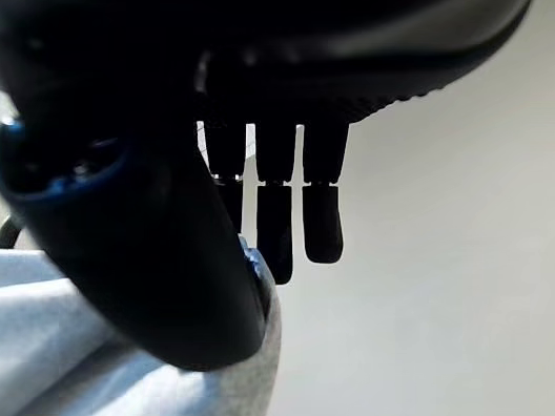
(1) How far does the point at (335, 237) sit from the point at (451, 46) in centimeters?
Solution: 9.4 cm.
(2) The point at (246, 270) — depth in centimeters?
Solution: 7.7 cm.
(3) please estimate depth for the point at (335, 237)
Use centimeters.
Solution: 14.8 cm.
